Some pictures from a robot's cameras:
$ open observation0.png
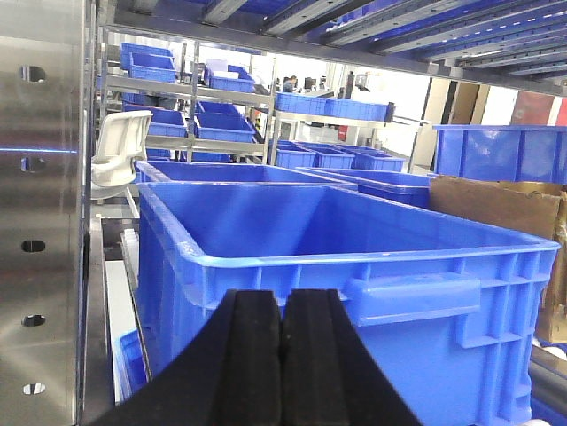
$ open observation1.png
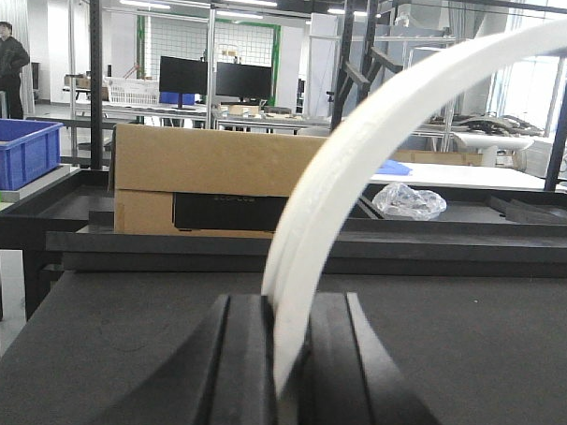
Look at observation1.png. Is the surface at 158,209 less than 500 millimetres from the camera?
Nope.

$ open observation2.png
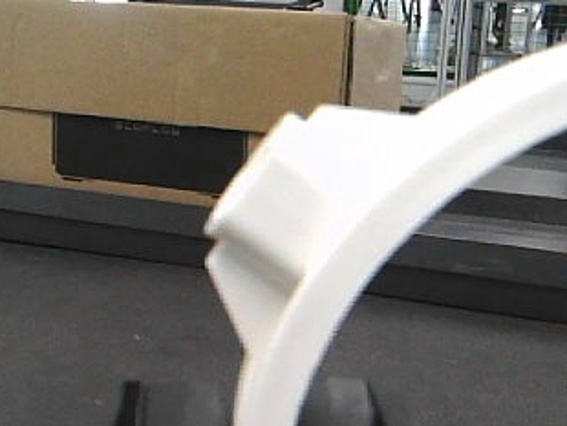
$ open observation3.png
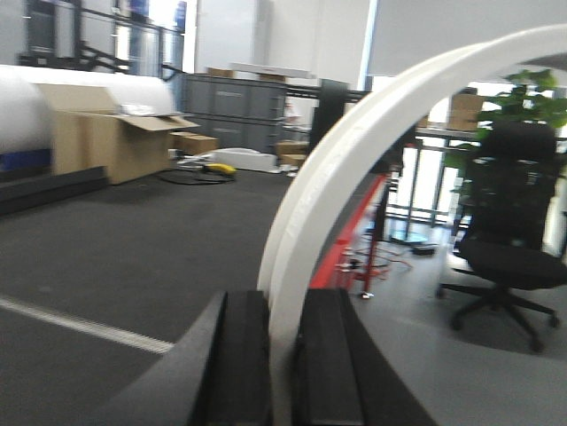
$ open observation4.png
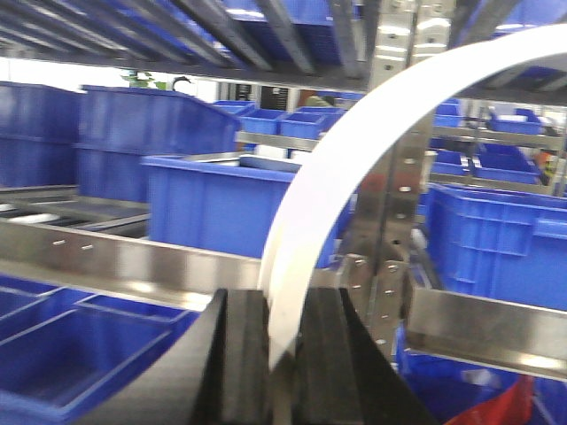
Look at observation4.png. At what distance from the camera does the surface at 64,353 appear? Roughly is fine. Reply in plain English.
The depth at the surface at 64,353 is 1512 millimetres.

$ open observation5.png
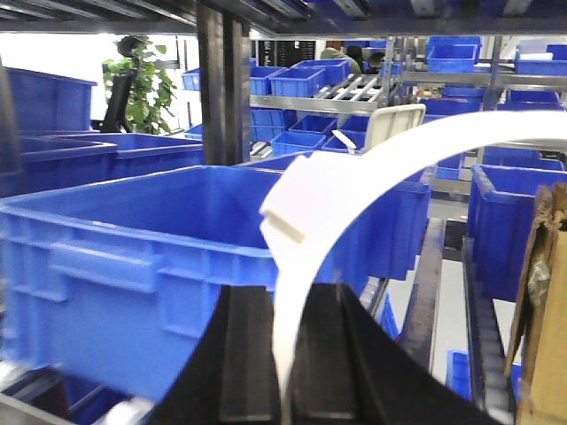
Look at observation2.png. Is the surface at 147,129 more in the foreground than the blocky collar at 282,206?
Nope.

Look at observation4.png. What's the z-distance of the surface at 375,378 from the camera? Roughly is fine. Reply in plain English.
The camera is separated from the surface at 375,378 by 80 millimetres.

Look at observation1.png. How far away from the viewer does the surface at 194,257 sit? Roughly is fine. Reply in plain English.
The depth of the surface at 194,257 is 927 millimetres.

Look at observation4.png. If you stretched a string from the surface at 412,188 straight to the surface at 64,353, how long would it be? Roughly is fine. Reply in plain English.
Between the surface at 412,188 and the surface at 64,353, the distance is 1367 millimetres.

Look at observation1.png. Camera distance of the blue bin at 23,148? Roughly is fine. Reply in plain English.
Measured from the camera, the blue bin at 23,148 is 1387 millimetres away.

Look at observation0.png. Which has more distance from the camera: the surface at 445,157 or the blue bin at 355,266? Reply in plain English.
Looking at the blue bin at 355,266 and the surface at 445,157, the one further back is the surface at 445,157.

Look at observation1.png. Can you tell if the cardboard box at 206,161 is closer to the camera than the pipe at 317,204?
Nope.

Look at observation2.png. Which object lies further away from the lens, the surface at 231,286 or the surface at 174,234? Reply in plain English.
Of the surface at 231,286 and the surface at 174,234, the one sitting further away is the surface at 174,234.

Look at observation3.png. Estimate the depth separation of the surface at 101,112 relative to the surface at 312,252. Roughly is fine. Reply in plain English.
How much farther the surface at 101,112 is than the surface at 312,252 from the camera: 1694 millimetres.

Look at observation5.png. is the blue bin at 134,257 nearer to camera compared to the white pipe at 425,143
Nope.

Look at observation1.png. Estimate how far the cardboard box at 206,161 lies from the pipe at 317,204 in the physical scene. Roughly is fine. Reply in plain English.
Measured in 3D, the distance from the pipe at 317,204 to the cardboard box at 206,161 is 837 millimetres.

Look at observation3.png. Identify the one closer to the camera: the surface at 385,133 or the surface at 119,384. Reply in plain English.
Looking at the surface at 385,133 and the surface at 119,384, what sits nearer the lens is the surface at 385,133.

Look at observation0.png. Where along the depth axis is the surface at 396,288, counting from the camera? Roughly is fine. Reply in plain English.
Seen from the camera, the surface at 396,288 lies at a depth of 305 millimetres.

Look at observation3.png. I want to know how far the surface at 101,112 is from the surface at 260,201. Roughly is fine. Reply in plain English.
The estimated distance from the surface at 260,201 to the surface at 101,112 is 806 millimetres.

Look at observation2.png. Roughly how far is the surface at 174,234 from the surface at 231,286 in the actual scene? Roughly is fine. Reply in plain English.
As the crow flies, the surface at 174,234 to the surface at 231,286 is 923 millimetres.

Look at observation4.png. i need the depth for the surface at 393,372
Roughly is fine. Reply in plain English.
The surface at 393,372 is at a depth of 81 millimetres.

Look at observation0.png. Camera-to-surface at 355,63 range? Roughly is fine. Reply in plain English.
From where the picture was taken, the surface at 355,63 is about 1133 millimetres away.

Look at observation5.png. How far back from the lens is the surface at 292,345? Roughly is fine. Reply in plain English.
Looking through the camera, the surface at 292,345 is about 95 millimetres away.

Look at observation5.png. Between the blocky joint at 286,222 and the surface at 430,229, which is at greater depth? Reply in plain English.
Seen from the camera, of the blocky joint at 286,222 and the surface at 430,229 the further one is the surface at 430,229.

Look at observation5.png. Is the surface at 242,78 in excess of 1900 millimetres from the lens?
Nope.

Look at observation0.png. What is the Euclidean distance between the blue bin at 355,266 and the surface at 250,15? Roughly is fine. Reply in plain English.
The distance of the blue bin at 355,266 from the surface at 250,15 is about 826 millimetres.

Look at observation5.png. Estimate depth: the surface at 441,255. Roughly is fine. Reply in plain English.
The photo places the surface at 441,255 at a depth of 818 millimetres.

